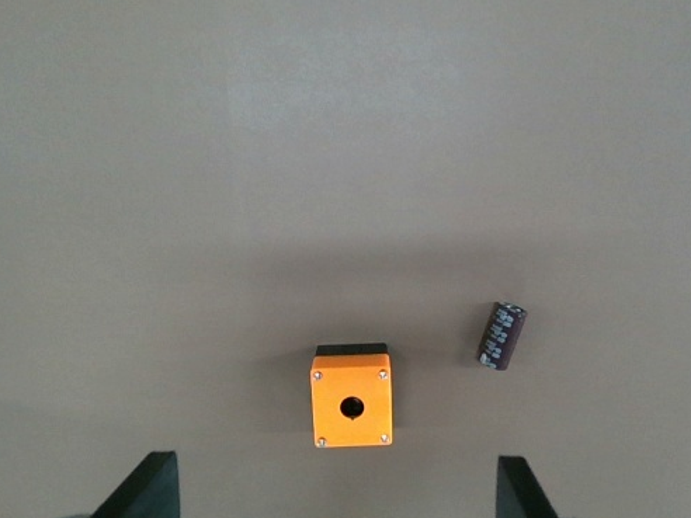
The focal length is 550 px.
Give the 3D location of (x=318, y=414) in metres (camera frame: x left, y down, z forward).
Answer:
(0.024, 0.142, 0.492)

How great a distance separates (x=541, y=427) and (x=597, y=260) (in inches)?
7.26

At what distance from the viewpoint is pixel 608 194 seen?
0.506 m

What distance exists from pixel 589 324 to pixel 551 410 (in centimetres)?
9.9

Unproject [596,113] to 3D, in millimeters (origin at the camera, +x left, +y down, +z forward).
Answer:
(-233, -136, 492)

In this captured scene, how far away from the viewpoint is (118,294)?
1.775 ft

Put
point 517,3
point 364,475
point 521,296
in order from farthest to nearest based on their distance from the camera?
1. point 364,475
2. point 521,296
3. point 517,3

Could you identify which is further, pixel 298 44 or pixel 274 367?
pixel 274 367

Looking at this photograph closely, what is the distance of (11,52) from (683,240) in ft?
2.126

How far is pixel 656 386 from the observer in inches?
21.33

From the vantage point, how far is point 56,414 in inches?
22.38

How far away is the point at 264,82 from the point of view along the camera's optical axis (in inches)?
19.60

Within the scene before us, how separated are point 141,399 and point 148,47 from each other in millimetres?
340

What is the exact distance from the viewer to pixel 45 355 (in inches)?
21.91

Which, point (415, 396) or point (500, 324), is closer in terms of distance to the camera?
point (500, 324)

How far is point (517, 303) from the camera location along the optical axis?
1.738 feet

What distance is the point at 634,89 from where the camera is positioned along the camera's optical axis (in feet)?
1.597

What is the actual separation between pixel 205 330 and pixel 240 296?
5.0 cm

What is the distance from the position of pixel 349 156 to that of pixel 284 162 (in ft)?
0.197

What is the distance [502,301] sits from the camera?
20.85 inches

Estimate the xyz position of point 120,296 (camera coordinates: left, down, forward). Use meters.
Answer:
(0.219, 0.037, 0.542)

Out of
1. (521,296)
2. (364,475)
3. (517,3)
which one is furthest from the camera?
(364,475)

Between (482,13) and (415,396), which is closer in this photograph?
(482,13)
